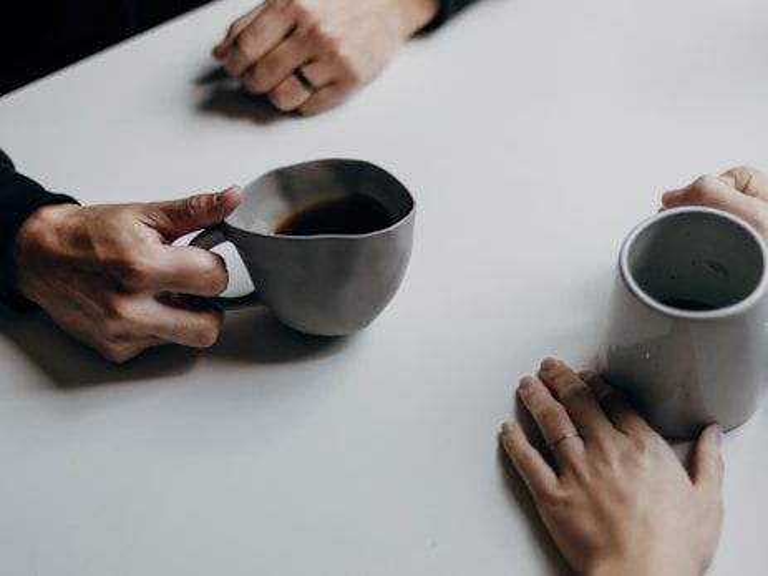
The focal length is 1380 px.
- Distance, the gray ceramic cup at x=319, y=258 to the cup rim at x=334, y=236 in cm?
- 1.7 centimeters.
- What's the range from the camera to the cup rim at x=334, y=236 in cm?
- 70.3 centimeters.
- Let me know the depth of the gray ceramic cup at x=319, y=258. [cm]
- 71.3 centimeters.
